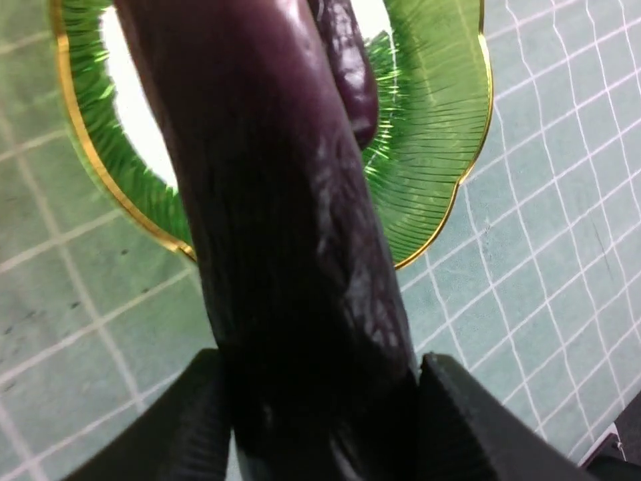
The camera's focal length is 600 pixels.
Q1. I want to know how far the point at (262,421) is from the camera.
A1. 10.4 centimeters

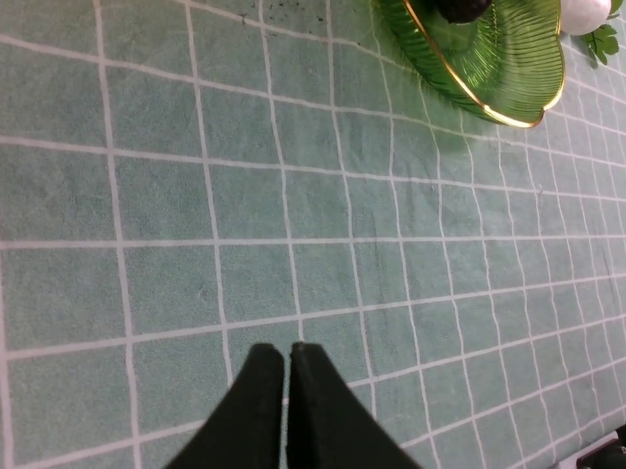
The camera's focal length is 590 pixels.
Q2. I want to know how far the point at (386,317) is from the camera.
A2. 34.2 centimeters

